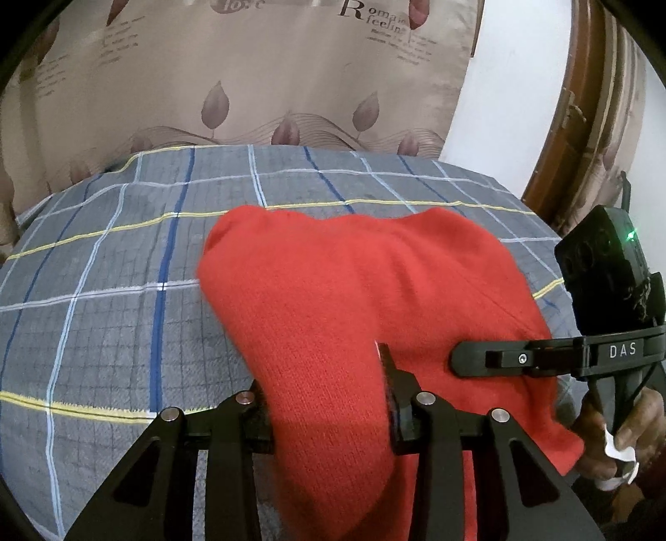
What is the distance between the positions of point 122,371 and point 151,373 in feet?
0.09

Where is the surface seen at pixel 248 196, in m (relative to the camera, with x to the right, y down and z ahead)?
(-0.110, -0.113, 0.309)

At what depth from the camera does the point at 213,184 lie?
0.32 meters

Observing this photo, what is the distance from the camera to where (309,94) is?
376mm

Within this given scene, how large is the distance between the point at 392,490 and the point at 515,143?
0.94 meters

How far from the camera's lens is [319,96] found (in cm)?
38.3

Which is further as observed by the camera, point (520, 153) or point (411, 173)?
point (520, 153)

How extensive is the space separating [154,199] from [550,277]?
61.7 cm

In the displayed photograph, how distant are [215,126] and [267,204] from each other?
0.25 meters

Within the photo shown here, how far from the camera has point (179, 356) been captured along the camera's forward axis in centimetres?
15.0

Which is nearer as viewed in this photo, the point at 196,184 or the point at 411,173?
the point at 196,184

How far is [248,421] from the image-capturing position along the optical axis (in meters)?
0.07

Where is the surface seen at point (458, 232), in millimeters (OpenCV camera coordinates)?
(94, -38, 174)

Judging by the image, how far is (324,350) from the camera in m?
0.10

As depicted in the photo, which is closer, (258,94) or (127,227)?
(127,227)

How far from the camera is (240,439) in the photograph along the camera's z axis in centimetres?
6.0

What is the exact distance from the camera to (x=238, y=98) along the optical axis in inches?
13.84
